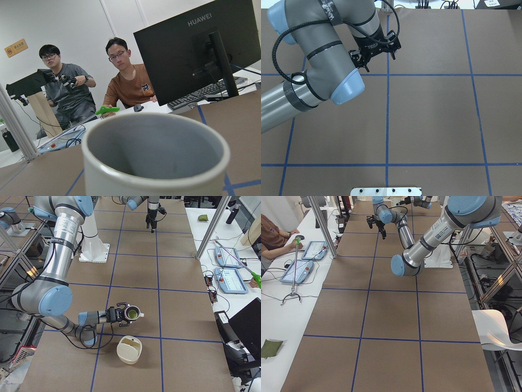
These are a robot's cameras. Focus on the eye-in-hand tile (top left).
**Question:** How far back from the lens is the monitor at pixel (195,53)?
**Answer:** 76.9 cm.

**Question:** Where along the depth axis is the cup at pixel (155,155), counting from the camera?
**Answer:** 15.2 cm.

**Question:** What distance separates point (140,138) from the camera?
**Answer:** 15.4 cm.

